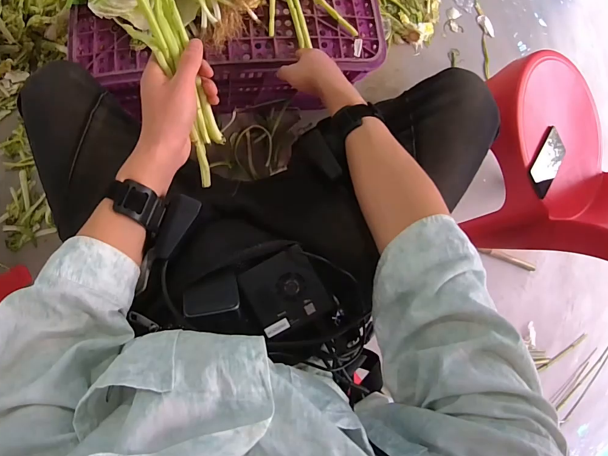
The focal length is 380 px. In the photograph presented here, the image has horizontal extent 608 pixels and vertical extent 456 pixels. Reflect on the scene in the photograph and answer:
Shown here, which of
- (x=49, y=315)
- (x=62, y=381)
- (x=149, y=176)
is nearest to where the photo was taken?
(x=62, y=381)

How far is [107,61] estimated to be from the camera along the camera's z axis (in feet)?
1.786

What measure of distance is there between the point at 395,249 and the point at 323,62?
0.894ft

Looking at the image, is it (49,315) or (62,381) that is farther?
(49,315)

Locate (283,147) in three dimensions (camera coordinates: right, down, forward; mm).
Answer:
(-54, -214, 992)

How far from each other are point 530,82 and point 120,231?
81.2 cm

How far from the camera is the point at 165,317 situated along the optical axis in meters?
0.348

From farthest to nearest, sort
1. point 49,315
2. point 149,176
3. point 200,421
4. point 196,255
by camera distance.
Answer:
point 196,255
point 149,176
point 49,315
point 200,421

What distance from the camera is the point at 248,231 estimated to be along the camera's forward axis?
1.365 ft

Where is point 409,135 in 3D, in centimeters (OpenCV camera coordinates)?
(13.6, -11.1, 44.9)

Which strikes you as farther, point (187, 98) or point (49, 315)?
point (187, 98)

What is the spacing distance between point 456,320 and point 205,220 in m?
0.284

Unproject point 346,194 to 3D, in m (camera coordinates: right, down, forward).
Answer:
(0.052, -0.040, 0.447)

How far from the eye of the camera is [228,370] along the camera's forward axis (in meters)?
0.239

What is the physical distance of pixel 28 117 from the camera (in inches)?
15.96

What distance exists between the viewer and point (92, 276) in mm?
304

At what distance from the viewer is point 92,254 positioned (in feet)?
1.023

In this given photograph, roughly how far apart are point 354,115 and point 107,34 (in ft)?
1.570

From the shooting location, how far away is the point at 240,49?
1.947 feet

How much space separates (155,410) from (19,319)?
18.7 centimetres

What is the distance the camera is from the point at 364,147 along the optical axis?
1.315ft

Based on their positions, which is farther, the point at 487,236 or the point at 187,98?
the point at 487,236

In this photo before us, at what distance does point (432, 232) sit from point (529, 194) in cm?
50.1
